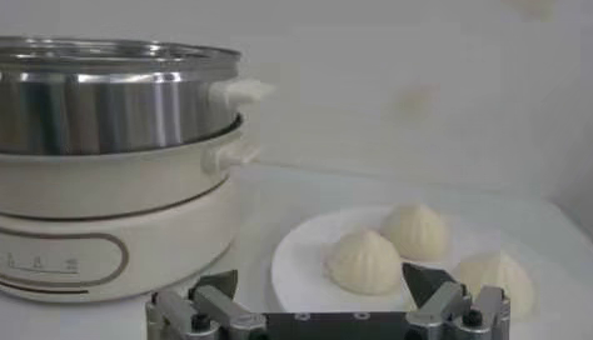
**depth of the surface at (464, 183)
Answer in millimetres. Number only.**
726

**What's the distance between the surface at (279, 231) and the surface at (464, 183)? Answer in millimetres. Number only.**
375

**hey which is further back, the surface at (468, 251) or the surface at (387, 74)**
surface at (387, 74)

